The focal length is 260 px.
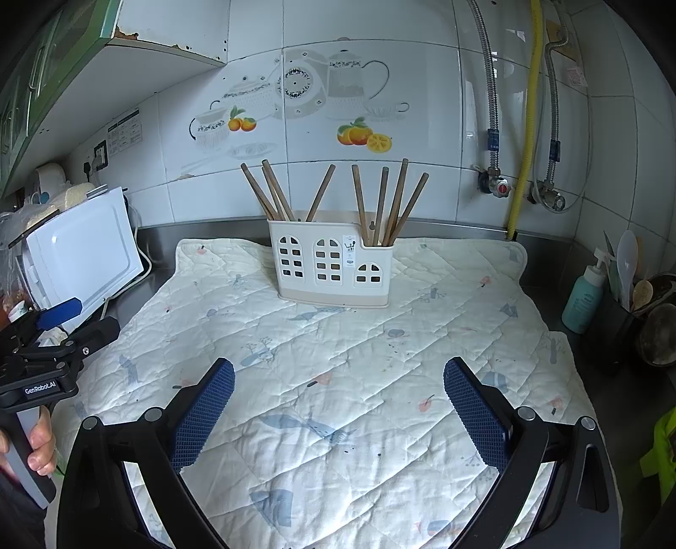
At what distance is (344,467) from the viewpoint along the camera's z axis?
20.0cm

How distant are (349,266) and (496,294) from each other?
29.4 cm

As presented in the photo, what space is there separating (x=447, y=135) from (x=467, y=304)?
0.307 m

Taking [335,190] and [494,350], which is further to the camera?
[335,190]

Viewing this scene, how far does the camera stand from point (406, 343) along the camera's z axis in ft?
1.131

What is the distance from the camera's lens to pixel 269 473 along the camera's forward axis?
19.3 centimetres

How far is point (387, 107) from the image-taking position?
373 millimetres

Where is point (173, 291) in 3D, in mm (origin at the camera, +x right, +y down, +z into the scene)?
(-352, 9, 477)

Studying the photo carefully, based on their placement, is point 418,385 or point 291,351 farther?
point 291,351

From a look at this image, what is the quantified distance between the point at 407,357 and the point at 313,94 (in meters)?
0.466

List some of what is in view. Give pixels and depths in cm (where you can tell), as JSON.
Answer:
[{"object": "bottle", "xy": [585, 297]}, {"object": "holder", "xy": [334, 266], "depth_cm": 39.2}]

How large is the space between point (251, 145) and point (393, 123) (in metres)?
0.277

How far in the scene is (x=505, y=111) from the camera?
0.323 metres

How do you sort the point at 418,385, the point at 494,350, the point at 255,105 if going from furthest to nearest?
1. the point at 255,105
2. the point at 494,350
3. the point at 418,385

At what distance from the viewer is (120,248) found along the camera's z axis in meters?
0.468

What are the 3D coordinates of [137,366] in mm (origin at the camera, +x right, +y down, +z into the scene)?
(-300, 119, 292)

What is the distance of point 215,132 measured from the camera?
43.1 cm

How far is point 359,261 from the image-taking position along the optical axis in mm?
383
